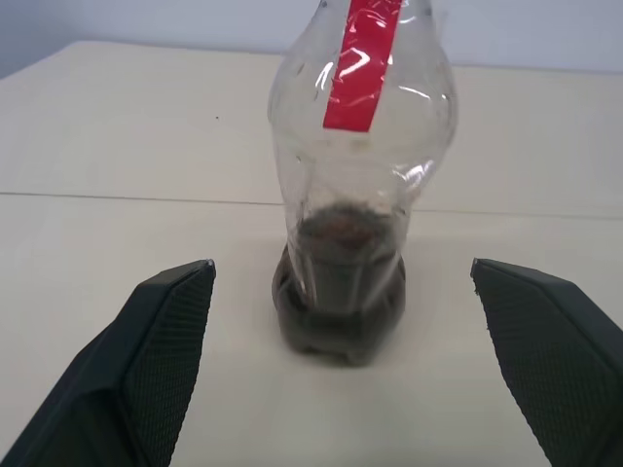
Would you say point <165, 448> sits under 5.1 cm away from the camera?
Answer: nope
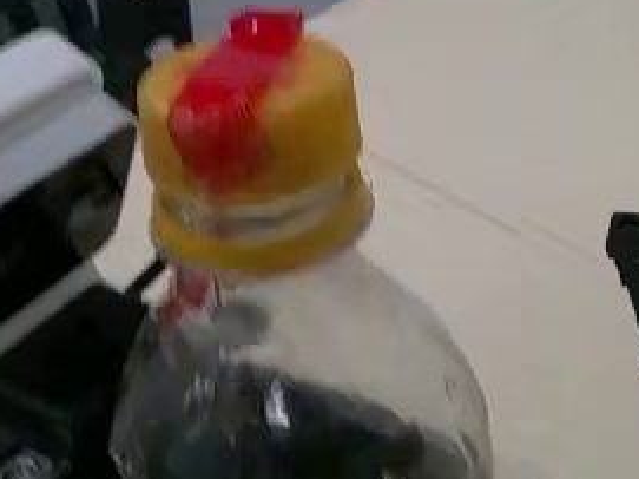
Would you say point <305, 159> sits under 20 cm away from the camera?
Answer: yep
